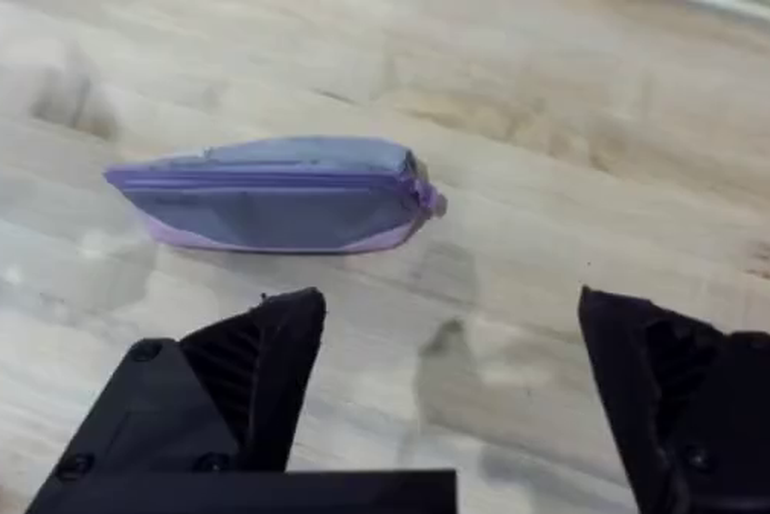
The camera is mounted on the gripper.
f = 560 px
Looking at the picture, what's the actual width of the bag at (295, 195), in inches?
about 3.3 inches

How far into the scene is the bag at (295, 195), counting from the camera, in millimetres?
about 377 millimetres

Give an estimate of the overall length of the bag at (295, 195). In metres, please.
about 0.223 metres

